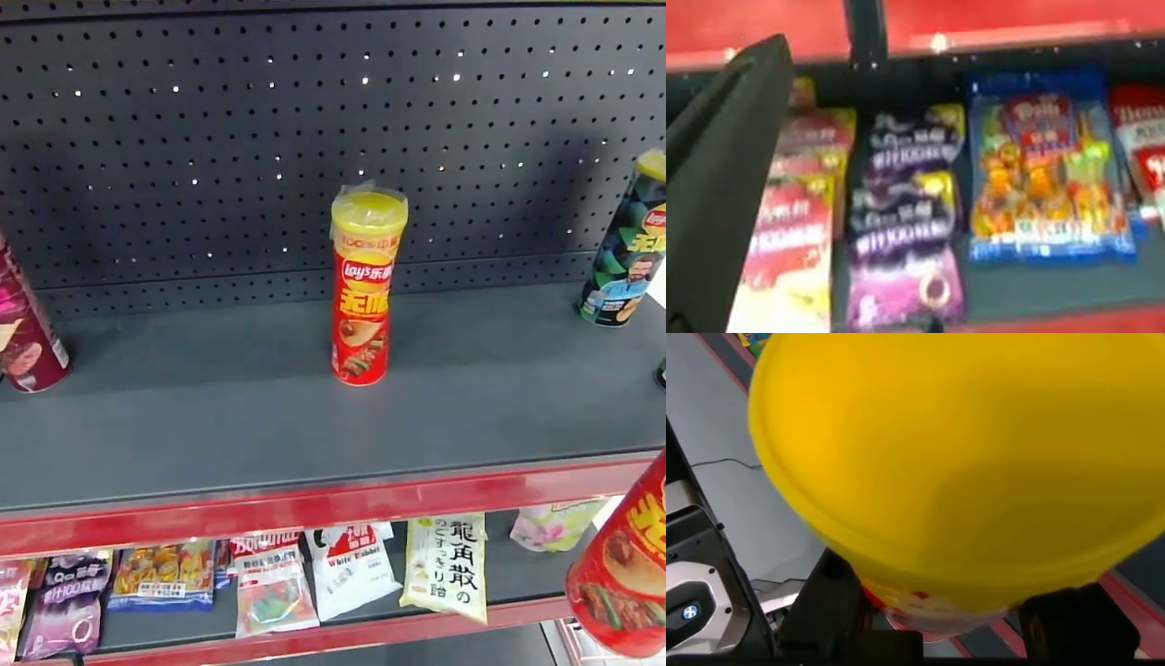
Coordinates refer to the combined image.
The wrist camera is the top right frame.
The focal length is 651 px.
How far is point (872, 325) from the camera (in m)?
0.596
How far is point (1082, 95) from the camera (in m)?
0.744
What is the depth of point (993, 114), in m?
0.720
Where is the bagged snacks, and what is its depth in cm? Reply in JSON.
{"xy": [1039, 169], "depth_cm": 67.8}
